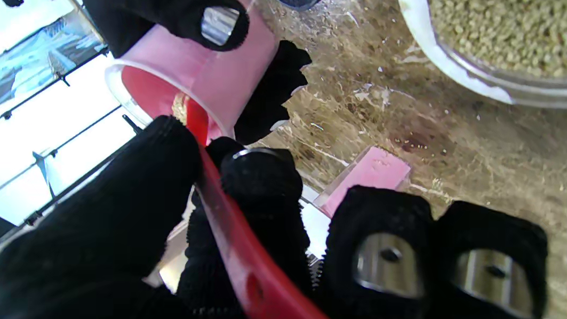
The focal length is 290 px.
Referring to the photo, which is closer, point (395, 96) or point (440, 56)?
point (440, 56)

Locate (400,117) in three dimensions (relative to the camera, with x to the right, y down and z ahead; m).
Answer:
(0.107, -0.039, 0.274)

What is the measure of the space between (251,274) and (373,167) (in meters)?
0.284

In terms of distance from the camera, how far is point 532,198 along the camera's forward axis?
233 mm

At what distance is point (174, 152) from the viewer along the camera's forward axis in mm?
83

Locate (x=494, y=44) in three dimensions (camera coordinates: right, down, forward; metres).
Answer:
(0.071, -0.038, 0.102)

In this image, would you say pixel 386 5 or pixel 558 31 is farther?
pixel 386 5

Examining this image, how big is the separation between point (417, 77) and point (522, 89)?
0.457 feet

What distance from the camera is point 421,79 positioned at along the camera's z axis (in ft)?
0.757

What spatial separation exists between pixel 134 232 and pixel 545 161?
0.256m

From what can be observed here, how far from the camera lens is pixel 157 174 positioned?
2.97 inches

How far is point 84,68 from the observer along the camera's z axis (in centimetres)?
227.7

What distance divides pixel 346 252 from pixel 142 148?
0.059 metres

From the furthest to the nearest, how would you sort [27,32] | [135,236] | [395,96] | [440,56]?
[27,32], [395,96], [440,56], [135,236]

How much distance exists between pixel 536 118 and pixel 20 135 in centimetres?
306.9

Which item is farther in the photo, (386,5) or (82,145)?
(82,145)

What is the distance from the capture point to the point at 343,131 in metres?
0.357

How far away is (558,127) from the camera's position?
185 mm

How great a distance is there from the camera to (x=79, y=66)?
226.4cm

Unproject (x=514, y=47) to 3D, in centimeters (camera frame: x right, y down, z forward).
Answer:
(7.5, -3.6, 9.8)

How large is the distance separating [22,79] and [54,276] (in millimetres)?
2980

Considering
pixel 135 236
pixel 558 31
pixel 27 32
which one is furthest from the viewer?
pixel 27 32

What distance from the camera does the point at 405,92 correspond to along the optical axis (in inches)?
9.86
